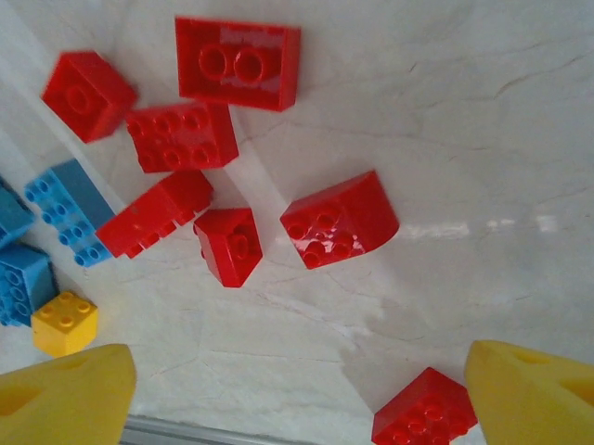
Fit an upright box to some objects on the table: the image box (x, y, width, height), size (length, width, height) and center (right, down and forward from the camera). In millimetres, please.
1. red toy brick: [175, 18, 126, 93]; [48, 31, 24]; [-23, -68, 155] mm
2. red toy brick: [280, 171, 119, 98]; [46, 33, 23]; [21, -2, 175] mm
3. red toy brick: [42, 51, 95, 92]; [35, 33, 24]; [-103, -65, 185] mm
4. red toy brick: [97, 171, 116, 87]; [63, 24, 32]; [-76, -6, 202] mm
5. red toy brick: [194, 209, 69, 78]; [34, 26, 31]; [-37, 12, 198] mm

